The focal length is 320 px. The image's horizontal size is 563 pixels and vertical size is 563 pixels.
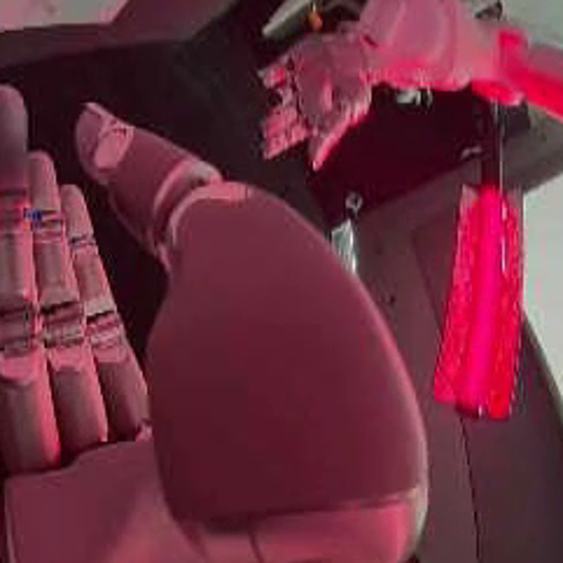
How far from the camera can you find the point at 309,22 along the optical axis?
189.2 cm

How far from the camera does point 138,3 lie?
0.339 metres

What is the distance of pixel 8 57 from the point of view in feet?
0.665

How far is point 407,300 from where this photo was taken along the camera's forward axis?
217.1 cm

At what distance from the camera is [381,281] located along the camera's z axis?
2.372 meters

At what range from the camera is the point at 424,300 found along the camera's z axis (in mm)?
2101

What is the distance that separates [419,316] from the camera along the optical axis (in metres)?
2.057
